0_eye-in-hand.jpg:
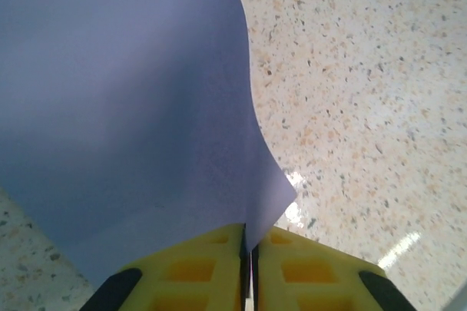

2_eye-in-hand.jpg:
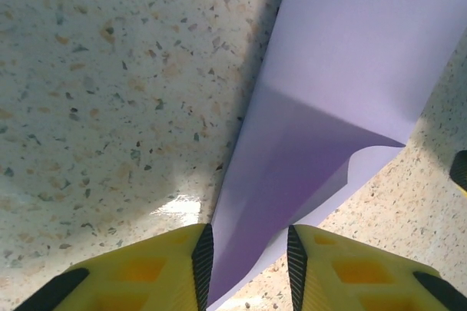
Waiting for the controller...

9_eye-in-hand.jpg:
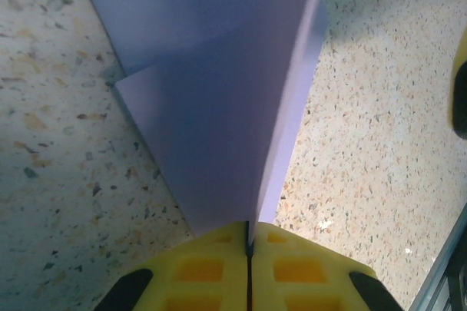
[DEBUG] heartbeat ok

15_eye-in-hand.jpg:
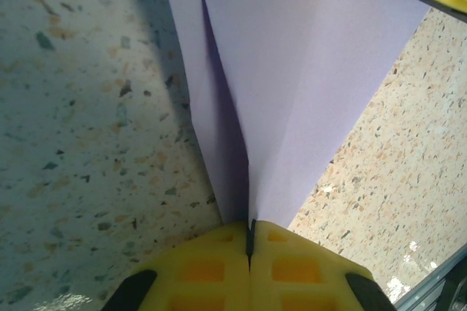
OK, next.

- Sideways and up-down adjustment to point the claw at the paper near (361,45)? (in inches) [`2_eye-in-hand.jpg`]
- Right by 1.8 inches / up by 1.8 inches.
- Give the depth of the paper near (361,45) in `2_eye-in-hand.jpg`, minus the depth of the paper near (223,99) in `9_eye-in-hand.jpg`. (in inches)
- 0.9 inches.
